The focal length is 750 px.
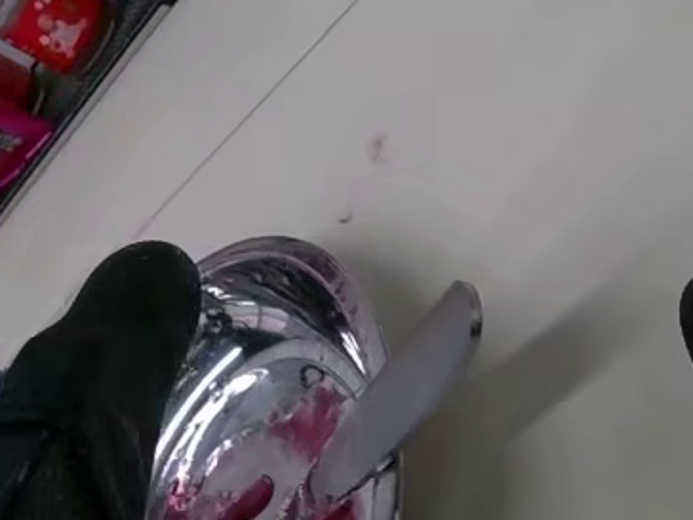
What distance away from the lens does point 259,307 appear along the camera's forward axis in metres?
0.189

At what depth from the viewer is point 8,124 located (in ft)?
1.536

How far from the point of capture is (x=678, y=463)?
4.26 inches

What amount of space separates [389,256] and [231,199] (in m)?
0.097

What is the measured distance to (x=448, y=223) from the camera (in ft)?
0.560

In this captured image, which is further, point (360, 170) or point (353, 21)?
point (353, 21)

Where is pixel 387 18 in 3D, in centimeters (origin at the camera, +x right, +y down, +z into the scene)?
(1.3, -7.6, 23.5)

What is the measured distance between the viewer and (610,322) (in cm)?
12.7

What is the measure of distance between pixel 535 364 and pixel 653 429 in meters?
0.025

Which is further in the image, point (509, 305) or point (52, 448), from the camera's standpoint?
point (509, 305)

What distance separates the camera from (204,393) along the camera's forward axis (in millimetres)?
211

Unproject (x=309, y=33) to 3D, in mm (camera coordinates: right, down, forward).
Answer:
(-13, -83, 272)

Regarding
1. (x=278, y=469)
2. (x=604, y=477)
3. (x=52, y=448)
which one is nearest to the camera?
(x=52, y=448)

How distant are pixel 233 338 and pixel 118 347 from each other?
123mm

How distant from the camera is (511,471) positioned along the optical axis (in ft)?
0.420

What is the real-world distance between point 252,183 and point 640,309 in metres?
0.159

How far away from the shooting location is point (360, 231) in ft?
0.647

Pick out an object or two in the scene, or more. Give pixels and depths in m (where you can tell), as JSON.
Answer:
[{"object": "steel dish", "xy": [341, 313], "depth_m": 0.150}, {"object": "spoon", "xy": [332, 492]}]
